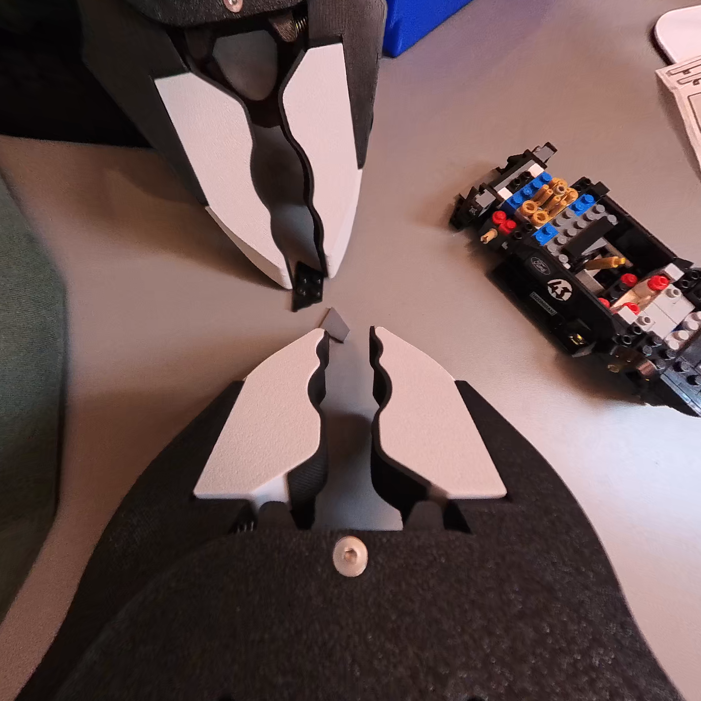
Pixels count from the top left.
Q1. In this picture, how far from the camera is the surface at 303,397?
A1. 9 cm

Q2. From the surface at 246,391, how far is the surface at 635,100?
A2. 33 cm

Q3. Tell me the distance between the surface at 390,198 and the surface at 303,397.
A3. 15 cm

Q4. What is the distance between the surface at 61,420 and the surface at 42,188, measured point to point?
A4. 14 cm

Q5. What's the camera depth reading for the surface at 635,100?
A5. 21 cm

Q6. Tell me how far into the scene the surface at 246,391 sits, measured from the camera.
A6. 9 cm

